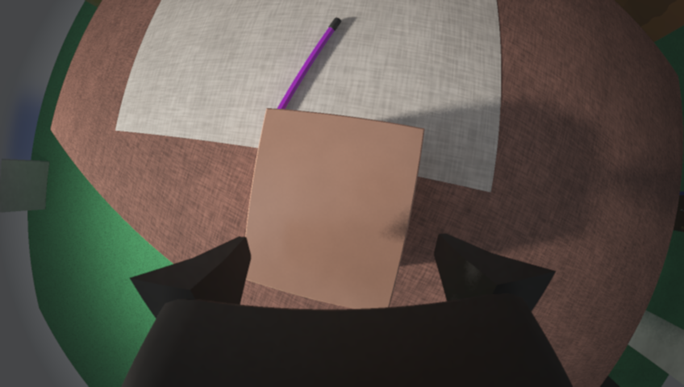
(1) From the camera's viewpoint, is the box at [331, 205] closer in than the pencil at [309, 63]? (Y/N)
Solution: Y
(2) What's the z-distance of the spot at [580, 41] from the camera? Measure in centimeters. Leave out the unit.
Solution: 16
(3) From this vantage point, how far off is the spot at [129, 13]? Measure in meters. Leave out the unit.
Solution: 0.25
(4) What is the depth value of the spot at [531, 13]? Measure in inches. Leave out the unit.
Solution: 7
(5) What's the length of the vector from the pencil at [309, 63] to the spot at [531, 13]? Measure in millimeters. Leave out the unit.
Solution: 251
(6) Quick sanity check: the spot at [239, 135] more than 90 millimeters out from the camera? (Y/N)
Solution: Y
